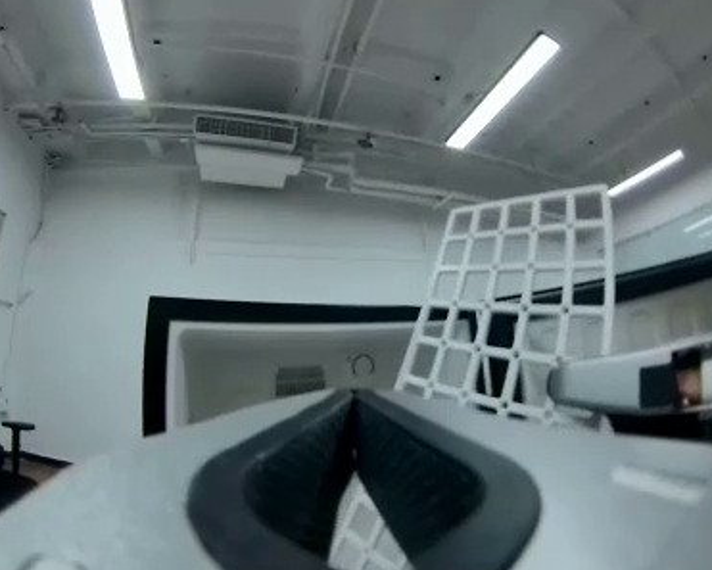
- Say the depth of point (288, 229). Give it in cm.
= 287
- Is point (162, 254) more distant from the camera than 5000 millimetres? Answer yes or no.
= No.
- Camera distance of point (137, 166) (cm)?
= 239
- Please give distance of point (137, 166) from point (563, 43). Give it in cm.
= 440
